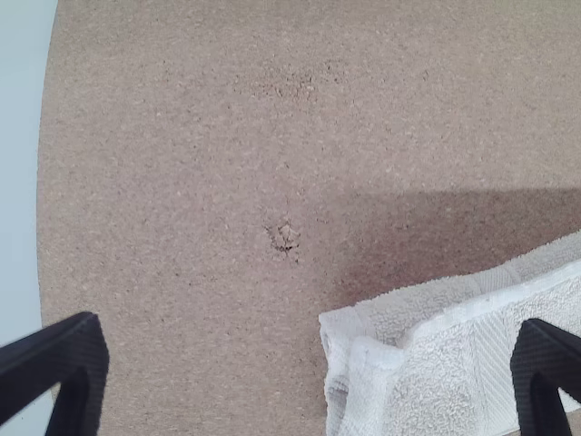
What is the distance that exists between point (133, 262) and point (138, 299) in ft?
0.054

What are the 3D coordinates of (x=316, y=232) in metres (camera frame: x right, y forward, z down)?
(0.001, 0.218, 0.002)

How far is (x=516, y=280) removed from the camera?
218 millimetres

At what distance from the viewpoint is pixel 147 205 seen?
0.699ft

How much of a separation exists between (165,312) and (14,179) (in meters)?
0.106

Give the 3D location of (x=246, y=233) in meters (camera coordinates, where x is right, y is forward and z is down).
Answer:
(-0.029, 0.215, 0.003)

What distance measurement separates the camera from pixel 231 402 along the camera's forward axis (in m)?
0.210

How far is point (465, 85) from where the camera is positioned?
0.230 m

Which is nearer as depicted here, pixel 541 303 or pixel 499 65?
pixel 541 303

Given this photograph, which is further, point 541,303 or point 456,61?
point 456,61

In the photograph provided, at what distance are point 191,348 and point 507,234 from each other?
15.6cm

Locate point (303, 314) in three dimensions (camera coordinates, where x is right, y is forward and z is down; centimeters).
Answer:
(-0.4, 21.5, 3.8)

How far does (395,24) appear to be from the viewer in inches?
9.03

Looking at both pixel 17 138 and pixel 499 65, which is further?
pixel 499 65

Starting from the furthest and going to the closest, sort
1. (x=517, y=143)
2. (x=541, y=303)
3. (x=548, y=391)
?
1. (x=517, y=143)
2. (x=541, y=303)
3. (x=548, y=391)

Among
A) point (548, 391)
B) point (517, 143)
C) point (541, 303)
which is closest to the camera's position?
point (548, 391)

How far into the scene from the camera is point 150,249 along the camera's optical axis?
0.694 ft

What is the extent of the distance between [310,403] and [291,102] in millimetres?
136

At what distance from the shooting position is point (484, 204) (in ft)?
0.742

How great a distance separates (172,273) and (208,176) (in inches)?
1.79

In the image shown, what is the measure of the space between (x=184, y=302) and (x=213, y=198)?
0.047 m

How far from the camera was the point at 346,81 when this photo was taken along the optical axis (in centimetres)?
22.4

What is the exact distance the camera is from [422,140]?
8.88 inches
